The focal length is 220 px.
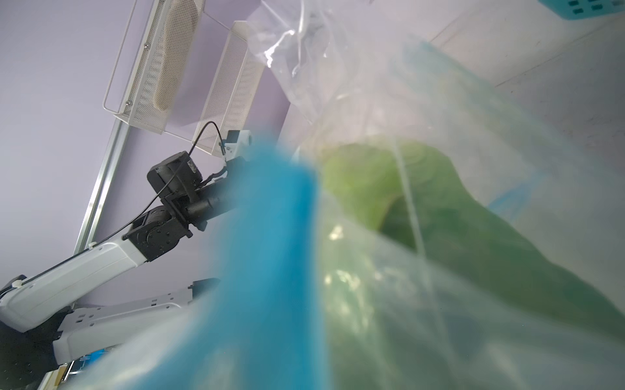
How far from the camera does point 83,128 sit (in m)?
0.54

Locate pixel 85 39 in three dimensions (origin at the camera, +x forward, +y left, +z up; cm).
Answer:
(50.5, 51.8, 32.7)

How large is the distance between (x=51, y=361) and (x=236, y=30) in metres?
0.74

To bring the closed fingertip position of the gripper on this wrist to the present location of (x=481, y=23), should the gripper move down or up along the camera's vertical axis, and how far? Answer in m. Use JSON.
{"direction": "up", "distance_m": 0.244}

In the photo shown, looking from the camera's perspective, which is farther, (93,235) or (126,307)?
(93,235)

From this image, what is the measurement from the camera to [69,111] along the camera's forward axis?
0.52m

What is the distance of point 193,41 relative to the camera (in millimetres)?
511

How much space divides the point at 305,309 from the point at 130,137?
0.67 meters

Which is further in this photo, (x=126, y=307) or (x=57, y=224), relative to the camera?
(x=57, y=224)

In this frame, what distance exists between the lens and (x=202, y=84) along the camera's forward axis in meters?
0.63

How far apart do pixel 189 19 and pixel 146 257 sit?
478mm

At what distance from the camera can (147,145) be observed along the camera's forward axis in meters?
0.61

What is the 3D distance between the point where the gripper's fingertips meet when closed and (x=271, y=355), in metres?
0.06

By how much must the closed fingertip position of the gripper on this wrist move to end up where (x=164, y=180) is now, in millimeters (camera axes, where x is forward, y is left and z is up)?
(265, 239, 66)

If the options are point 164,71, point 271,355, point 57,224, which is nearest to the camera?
point 271,355

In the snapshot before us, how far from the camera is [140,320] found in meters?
0.40

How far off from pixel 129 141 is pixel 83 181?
0.14 m

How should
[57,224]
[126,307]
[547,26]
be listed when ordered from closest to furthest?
1. [547,26]
2. [126,307]
3. [57,224]

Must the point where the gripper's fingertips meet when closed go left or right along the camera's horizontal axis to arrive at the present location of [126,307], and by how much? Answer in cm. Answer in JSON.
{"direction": "left", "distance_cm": 34.1}

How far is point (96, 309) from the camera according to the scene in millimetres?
400

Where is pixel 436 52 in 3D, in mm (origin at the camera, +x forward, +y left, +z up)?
(310, -181, 183)

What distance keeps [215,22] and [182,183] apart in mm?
492

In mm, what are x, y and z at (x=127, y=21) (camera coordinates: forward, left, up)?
(527, 438, 383)

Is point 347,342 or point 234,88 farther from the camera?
point 234,88

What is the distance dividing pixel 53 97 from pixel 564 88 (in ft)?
2.89

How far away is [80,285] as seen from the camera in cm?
34.7

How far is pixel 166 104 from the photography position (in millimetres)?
502
